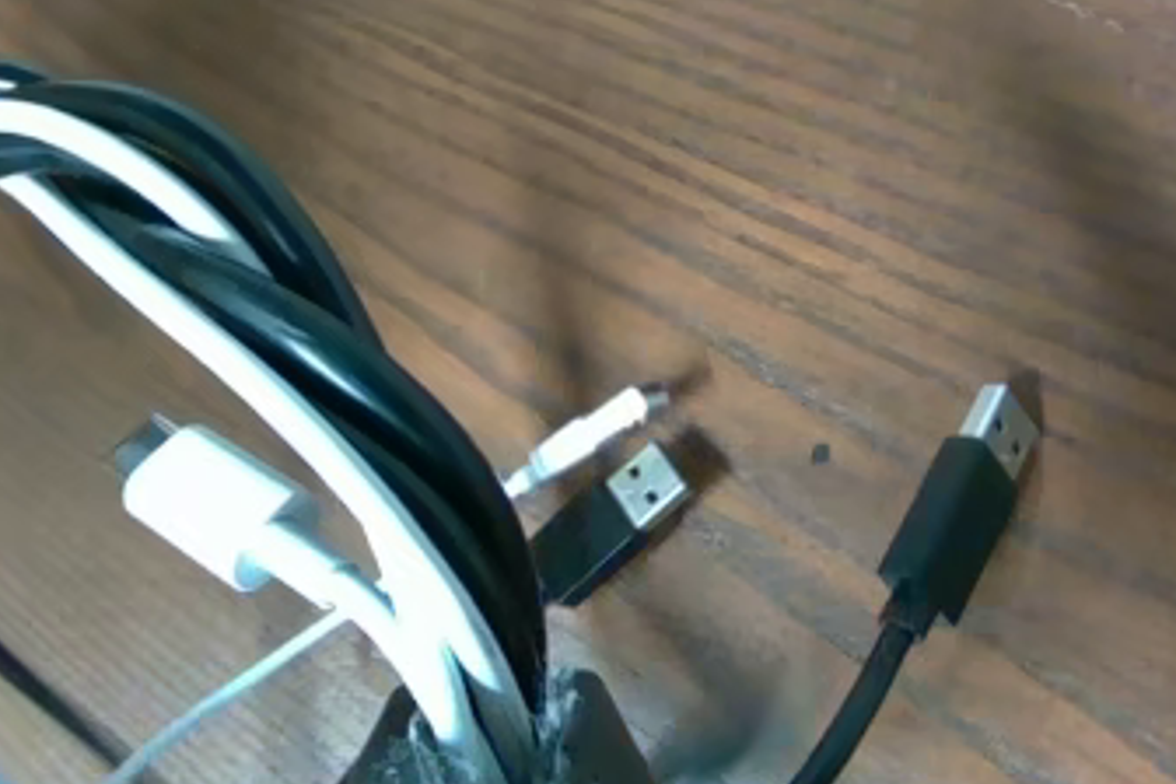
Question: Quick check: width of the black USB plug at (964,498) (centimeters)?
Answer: About 1.4 cm.

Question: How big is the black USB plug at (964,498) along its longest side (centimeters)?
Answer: I'd put the black USB plug at (964,498) at 4.2 cm.

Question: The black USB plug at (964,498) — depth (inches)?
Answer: Roughly 7.1 in.

